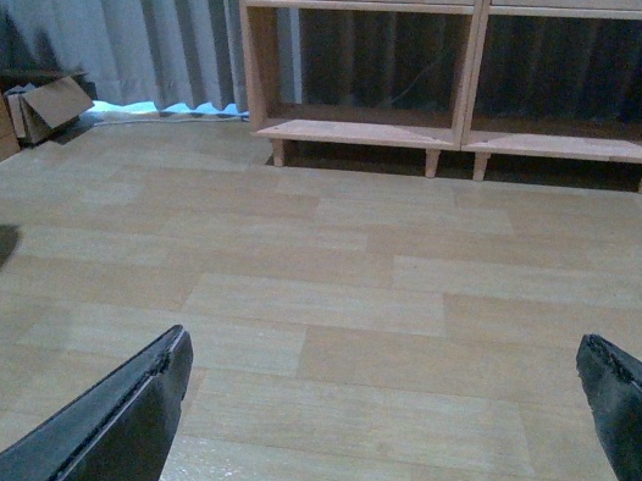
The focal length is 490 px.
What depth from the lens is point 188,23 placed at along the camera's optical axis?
5.690 ft

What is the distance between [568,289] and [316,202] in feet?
2.13

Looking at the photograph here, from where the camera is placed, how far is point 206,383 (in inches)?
30.51

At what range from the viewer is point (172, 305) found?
3.077 ft

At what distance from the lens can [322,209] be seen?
126.9 centimetres

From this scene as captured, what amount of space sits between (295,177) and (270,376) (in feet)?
2.53

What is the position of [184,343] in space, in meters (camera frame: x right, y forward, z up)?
(-0.027, 0.098, -0.021)

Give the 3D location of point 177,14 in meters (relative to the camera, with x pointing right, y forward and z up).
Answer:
(-0.497, 1.709, 0.786)

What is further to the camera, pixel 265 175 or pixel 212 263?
pixel 265 175

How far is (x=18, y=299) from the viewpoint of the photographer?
0.96 metres

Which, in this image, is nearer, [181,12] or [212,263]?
[212,263]

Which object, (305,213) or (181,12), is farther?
(181,12)

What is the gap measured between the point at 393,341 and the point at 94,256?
2.227 feet

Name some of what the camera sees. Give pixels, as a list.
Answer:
- cardboard box (51, 105)

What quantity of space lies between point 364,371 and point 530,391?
0.26 m

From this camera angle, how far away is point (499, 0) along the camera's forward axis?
1201mm

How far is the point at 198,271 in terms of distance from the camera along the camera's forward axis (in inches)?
40.55

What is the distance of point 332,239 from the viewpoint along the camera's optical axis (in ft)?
3.74
